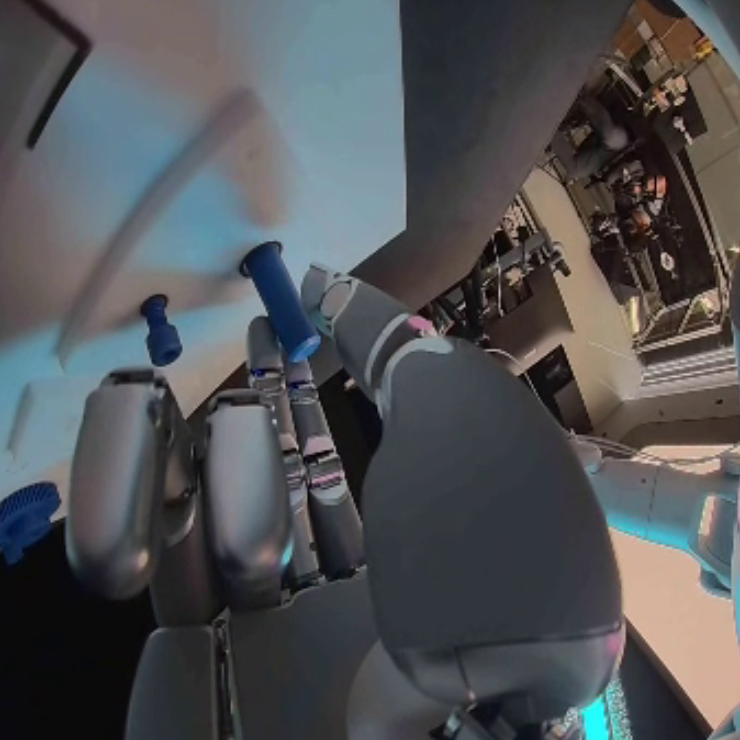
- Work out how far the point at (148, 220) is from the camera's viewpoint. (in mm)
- It's 75 millimeters away.
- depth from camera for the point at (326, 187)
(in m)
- That's 0.131 meters.
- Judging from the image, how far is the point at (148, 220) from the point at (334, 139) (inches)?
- I'd say 2.9 inches.
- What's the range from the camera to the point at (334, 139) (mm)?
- Approximately 108 millimeters.
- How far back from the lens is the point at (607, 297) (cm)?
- Approximately 260.5 centimeters.
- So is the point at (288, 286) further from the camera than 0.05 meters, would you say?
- Yes
